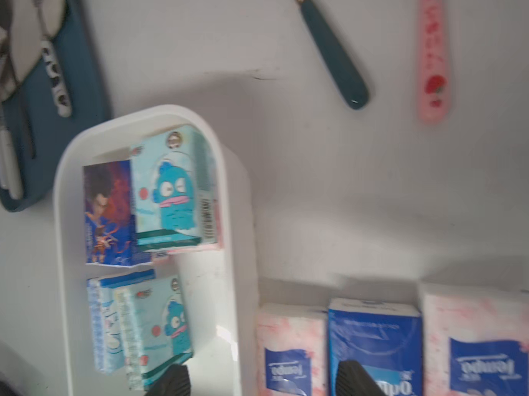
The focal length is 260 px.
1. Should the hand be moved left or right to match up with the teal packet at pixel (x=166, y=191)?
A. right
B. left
B
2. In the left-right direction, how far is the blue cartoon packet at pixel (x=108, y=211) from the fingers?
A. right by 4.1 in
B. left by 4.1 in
B
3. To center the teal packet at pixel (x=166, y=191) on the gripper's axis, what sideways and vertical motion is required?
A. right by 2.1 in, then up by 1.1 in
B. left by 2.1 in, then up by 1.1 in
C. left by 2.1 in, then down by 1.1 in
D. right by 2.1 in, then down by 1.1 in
B
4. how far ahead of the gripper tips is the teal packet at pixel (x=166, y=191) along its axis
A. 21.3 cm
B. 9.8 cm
B
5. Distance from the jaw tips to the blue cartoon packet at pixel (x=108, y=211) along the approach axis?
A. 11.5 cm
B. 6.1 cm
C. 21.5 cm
A
